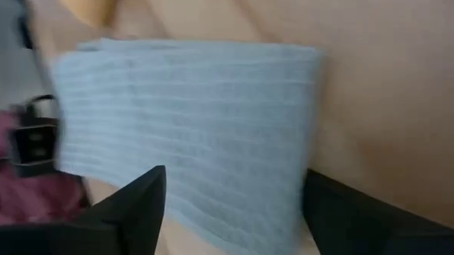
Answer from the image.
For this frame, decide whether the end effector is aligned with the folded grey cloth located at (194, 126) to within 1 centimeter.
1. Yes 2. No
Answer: 2
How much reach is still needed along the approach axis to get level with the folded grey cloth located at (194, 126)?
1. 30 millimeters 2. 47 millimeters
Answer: 1
